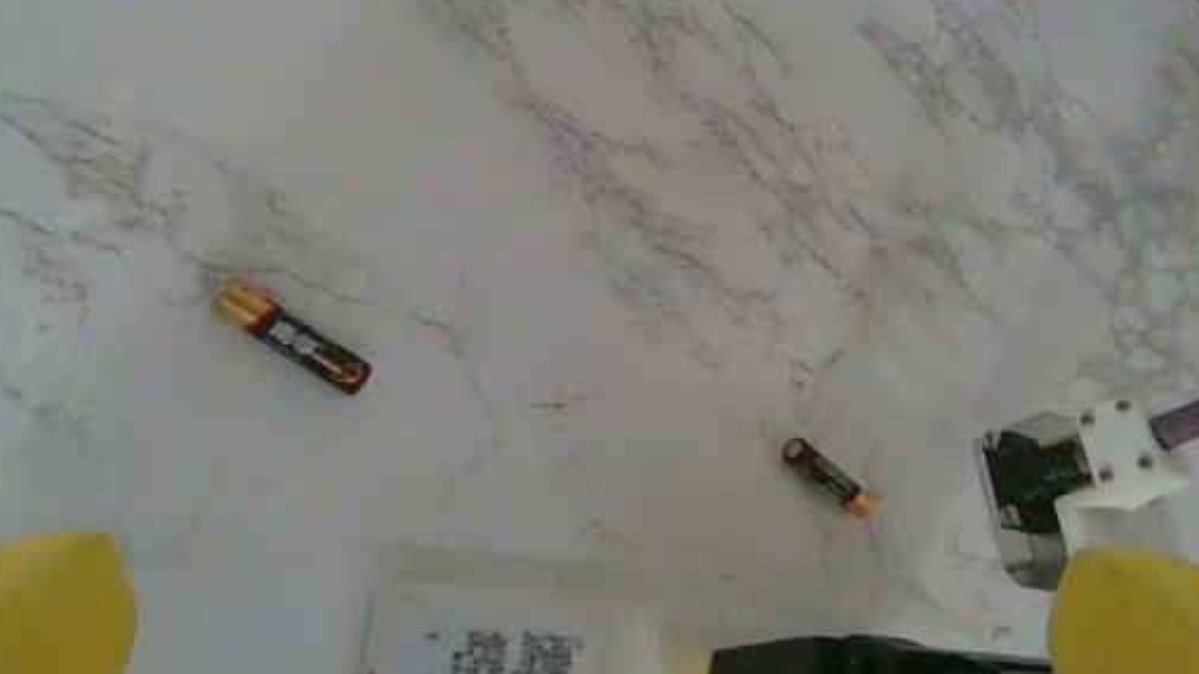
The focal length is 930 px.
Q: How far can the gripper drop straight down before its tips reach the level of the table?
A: The tips are 6.4in up.
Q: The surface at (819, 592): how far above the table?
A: Its height is 0.0in.
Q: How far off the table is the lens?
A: The camera is at 9.6in.
